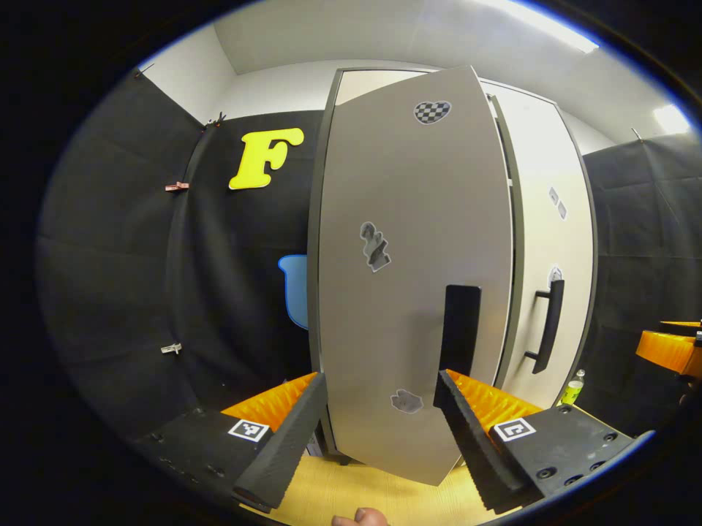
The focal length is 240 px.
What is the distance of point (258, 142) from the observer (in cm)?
94.4

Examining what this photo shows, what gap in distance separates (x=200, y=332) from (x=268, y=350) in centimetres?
31.9

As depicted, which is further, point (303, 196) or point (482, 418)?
point (303, 196)

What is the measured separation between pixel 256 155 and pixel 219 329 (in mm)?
899

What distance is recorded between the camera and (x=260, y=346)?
35.74 inches

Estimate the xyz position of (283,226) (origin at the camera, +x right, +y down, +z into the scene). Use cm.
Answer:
(-29.1, -17.3, 95.7)

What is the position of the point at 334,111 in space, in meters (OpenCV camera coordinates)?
(-0.046, -0.346, 0.378)

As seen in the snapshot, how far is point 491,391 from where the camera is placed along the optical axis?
97 mm

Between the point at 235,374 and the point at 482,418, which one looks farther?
the point at 235,374

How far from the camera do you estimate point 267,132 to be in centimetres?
94.9

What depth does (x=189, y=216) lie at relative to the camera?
830 millimetres

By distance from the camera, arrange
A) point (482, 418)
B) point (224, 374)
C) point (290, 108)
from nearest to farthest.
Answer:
point (482, 418) < point (224, 374) < point (290, 108)

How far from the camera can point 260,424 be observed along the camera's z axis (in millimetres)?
74

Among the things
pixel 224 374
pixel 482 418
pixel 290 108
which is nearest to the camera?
pixel 482 418

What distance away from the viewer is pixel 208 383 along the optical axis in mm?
767

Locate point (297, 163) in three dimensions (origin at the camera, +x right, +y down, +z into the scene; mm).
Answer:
(-255, -513, 962)

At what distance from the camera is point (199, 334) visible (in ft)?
2.62

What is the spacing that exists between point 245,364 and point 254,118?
1381mm

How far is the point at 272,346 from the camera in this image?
3.024 feet

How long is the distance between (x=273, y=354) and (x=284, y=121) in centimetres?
127.1

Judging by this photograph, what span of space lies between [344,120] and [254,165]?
76.3 cm

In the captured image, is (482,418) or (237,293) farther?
(237,293)

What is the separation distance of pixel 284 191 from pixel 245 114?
662 mm
